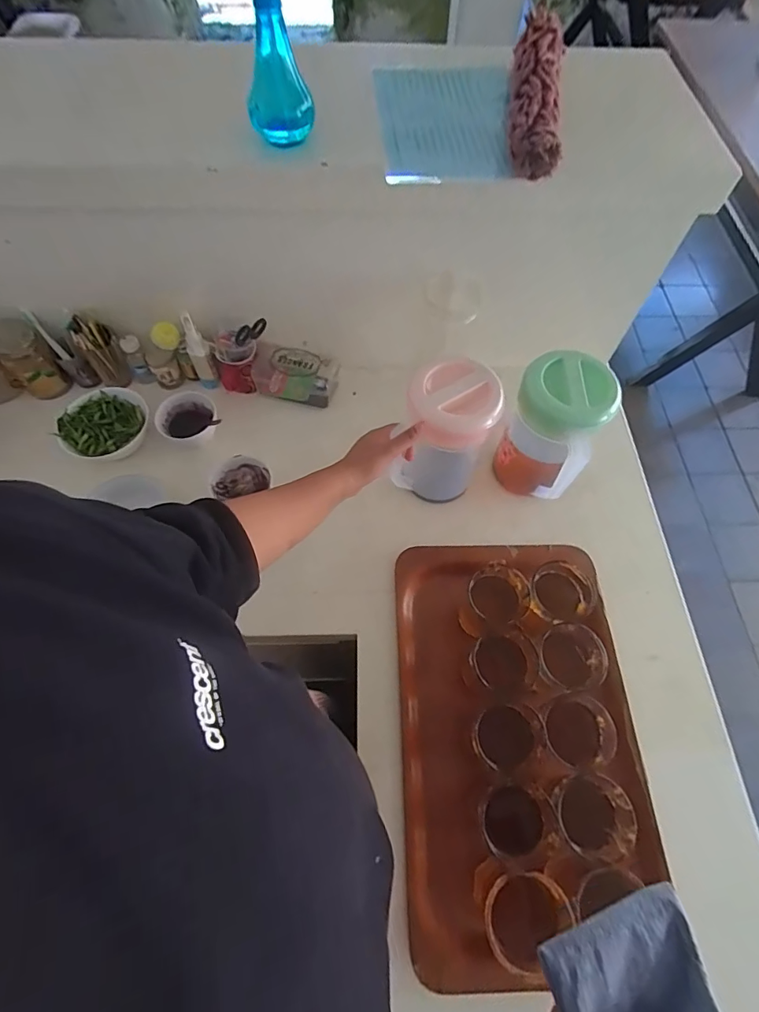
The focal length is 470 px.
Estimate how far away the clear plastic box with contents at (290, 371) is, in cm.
87.0
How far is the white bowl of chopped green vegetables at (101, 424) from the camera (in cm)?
81.1
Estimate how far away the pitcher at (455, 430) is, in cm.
70.0
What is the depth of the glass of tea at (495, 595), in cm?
64.4
